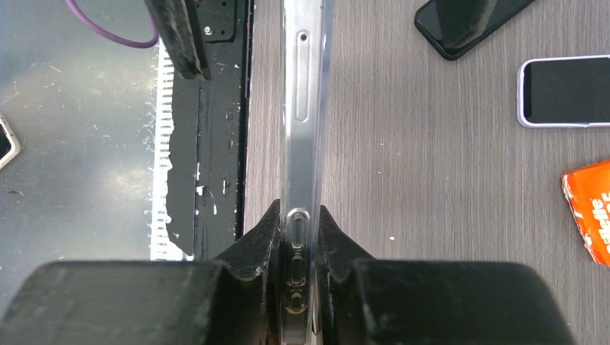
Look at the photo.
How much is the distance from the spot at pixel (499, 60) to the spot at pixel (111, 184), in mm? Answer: It's about 538 millimetres.
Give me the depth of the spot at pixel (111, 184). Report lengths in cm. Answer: Depth: 45.2 centimetres.
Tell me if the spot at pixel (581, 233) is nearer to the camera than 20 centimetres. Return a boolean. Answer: False
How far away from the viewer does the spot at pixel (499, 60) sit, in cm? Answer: It's 35.6 centimetres away.
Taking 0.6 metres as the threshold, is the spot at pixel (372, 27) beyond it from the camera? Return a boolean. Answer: False
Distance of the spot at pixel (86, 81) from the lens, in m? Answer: About 0.466 metres from the camera.
